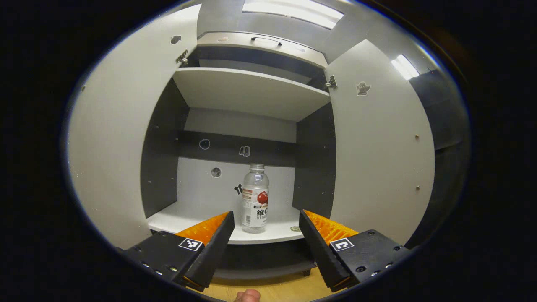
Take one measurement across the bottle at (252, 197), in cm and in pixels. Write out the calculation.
Actual size ≈ 5.7 cm
Edges: (242, 197), (268, 198)
Size in the image = √((268 − 242)² + (198 − 197)²) = 26 px
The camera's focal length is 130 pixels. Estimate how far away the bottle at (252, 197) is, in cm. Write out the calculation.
Distance = focal length × actual size / size in the image = 130 × 5.7 / 26 = 28.5 cm
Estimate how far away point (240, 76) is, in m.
0.28
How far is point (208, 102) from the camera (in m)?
0.42
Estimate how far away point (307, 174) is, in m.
0.45
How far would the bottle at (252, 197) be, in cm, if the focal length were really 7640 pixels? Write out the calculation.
Distance = focal length × actual size / size in the image = 7640 × 5.7 / 26 = 1674.9 cm
